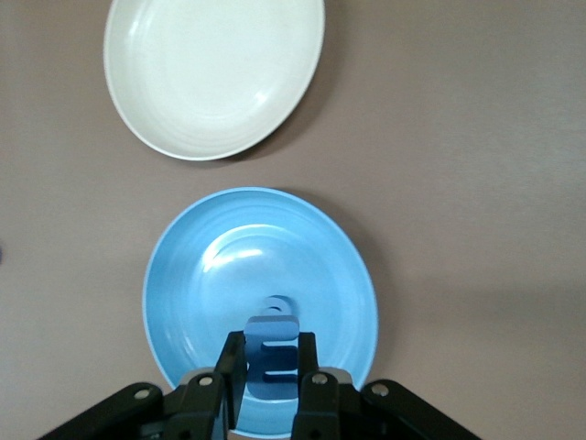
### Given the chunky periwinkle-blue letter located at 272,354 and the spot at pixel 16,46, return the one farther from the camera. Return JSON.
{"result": "spot at pixel 16,46"}

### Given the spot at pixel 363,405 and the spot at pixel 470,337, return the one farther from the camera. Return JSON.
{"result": "spot at pixel 470,337"}

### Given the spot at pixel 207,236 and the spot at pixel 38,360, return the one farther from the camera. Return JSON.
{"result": "spot at pixel 38,360"}

